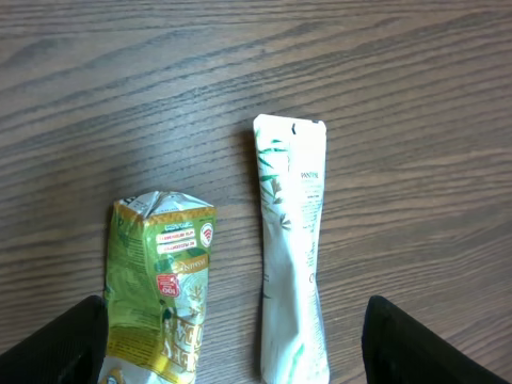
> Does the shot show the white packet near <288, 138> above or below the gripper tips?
Above.
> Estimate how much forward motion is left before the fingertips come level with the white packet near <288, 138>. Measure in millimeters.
Approx. 146 millimeters.
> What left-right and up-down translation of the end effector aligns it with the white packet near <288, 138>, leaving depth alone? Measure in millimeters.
38 millimeters right and 5 millimeters up.
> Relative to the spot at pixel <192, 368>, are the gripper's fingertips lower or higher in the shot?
Higher.
